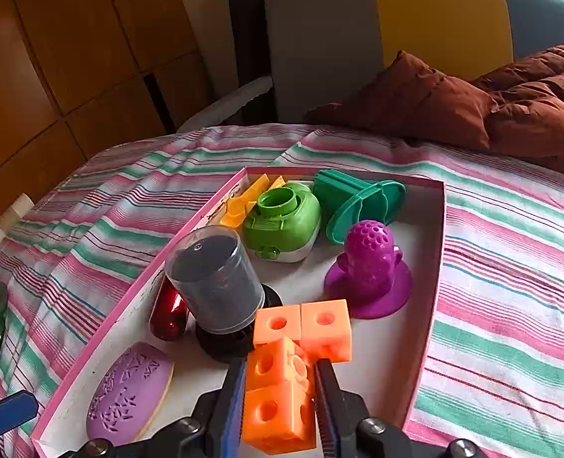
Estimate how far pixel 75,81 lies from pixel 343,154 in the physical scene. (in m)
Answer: It's about 1.001 m.
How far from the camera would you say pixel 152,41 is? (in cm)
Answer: Somewhere near 103.5 cm.
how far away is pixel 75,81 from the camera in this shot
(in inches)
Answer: Roughly 31.1 in from the viewpoint.
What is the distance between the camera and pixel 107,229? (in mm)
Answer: Looks like 354 mm.
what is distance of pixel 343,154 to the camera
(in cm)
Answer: Maybe 34.2 cm.
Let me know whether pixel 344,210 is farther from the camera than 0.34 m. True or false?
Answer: False
